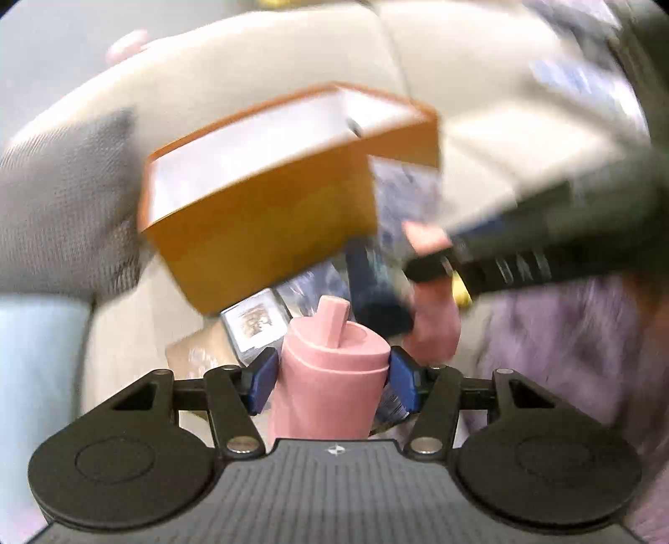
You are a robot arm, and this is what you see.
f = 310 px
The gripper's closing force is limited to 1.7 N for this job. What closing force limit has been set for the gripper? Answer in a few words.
1.7 N

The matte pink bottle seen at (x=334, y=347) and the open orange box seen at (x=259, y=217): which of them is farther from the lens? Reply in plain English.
Between the matte pink bottle seen at (x=334, y=347) and the open orange box seen at (x=259, y=217), the greater distance from the camera belongs to the open orange box.

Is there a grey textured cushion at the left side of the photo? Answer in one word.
Yes

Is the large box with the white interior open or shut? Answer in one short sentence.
The box is open.

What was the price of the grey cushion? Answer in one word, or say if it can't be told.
Unknown

